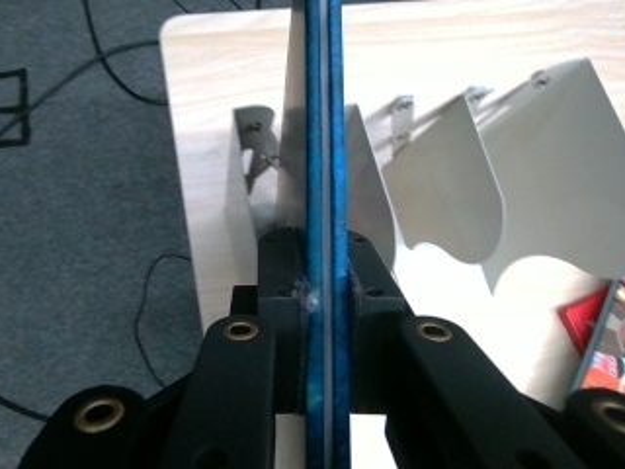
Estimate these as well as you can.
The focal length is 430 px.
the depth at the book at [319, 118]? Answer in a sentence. Measured from the camera, the book at [319, 118] is 9.2 centimeters away.
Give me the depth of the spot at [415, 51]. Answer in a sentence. The spot at [415, 51] sits 46.0 centimeters from the camera.
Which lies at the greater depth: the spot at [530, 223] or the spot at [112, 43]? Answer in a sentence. In terms of distance to the camera, between the spot at [530, 223] and the spot at [112, 43] the larger belongs to the spot at [112, 43].
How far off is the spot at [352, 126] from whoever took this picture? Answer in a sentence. From where the picture was taken, the spot at [352, 126] is about 24.8 centimeters away.
